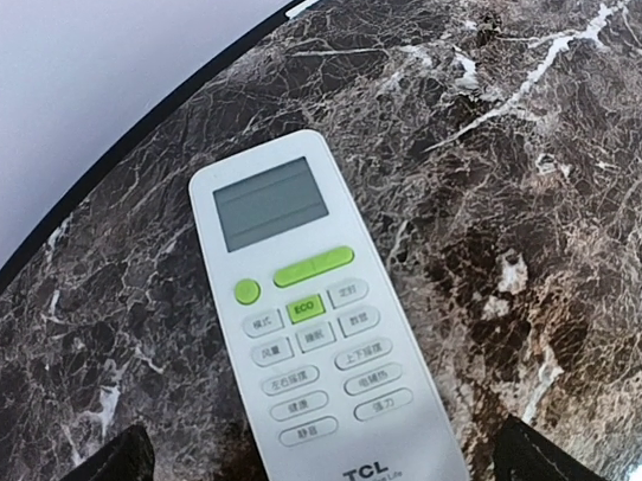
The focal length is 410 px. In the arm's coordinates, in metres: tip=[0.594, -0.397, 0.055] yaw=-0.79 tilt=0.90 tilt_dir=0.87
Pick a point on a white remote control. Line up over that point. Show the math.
White remote control: at (320, 328)
Spot straight below the gripper: (330, 447)
Error right in the image ~ -0.003 m
Error up in the image ~ 0.035 m
Image right, in the arm's axes = (cos(yaw), sin(yaw)) = (cos(-0.79), sin(-0.79)) = (0.704, -0.710)
Image up, in the arm's axes = (-sin(yaw), cos(yaw)) = (0.710, 0.704)
Move = error right * image right + error up * image up = -0.003 * (0.704, -0.710) + 0.035 * (0.710, 0.704) = (0.023, 0.027) m
Goal = tip + move = (0.594, -0.397) + (0.023, 0.027) = (0.617, -0.370) m
Length of the move = sqrt(0.023**2 + 0.027**2) = 0.035 m
Lined up to begin with (within 0.02 m)? 0.035 >= 0.02, so no
